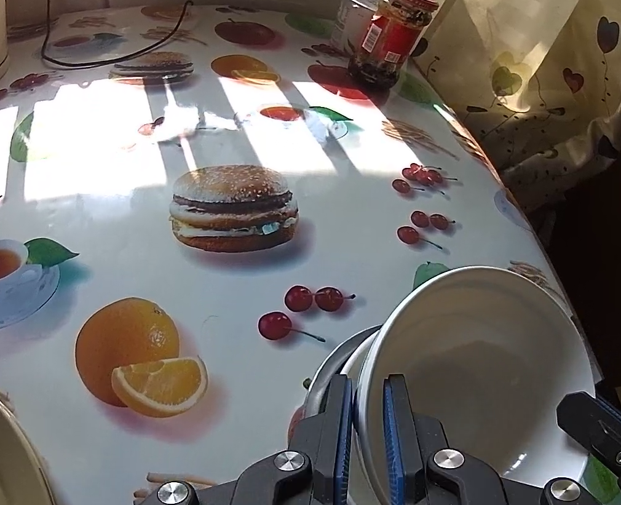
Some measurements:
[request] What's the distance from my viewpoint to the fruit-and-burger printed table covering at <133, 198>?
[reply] That's 24.9 cm.
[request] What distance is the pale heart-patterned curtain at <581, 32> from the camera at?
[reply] 44.3 cm.
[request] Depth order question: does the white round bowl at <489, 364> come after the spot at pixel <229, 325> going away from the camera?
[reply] No.
